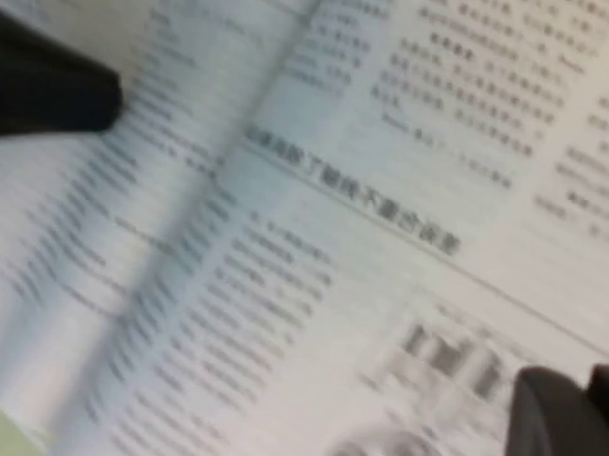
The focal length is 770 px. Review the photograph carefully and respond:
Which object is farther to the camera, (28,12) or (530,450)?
(28,12)

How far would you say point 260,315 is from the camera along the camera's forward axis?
0.222 m

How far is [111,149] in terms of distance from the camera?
27.0 cm

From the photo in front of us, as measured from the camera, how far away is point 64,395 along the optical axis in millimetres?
261

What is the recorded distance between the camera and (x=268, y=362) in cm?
22.0

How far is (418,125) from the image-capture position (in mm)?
216

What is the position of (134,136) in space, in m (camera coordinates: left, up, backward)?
(0.059, 0.032, -0.266)

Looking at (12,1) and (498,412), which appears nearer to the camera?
(498,412)

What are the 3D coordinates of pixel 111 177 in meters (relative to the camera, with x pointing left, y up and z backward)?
(0.067, 0.018, -0.266)

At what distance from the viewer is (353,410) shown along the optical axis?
215mm

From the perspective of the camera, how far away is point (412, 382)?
212 mm

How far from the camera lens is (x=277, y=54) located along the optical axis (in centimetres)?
24.9

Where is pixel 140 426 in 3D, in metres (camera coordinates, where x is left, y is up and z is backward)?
(0.050, -0.061, -0.236)

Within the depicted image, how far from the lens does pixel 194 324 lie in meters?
0.232

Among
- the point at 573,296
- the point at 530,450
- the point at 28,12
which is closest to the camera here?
the point at 530,450

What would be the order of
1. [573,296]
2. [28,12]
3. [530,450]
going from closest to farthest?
[530,450]
[573,296]
[28,12]

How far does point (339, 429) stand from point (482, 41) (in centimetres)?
11.4

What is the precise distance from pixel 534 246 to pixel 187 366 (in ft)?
0.344

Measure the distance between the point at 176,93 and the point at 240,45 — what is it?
2.8cm

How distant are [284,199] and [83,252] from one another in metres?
0.085

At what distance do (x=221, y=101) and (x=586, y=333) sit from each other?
131 mm

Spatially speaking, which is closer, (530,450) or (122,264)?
(530,450)

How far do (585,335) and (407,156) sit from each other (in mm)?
65
